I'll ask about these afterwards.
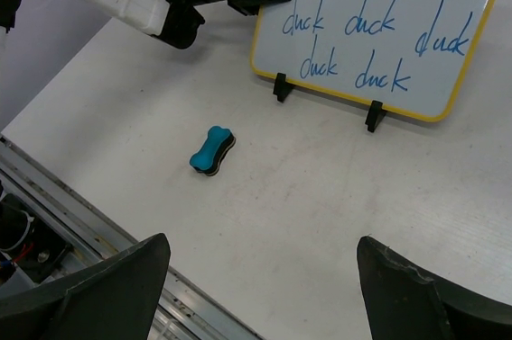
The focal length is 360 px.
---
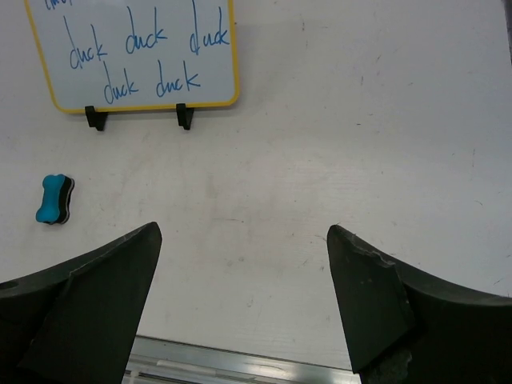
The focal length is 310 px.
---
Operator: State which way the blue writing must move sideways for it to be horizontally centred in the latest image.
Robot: right
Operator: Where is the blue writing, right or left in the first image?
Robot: right
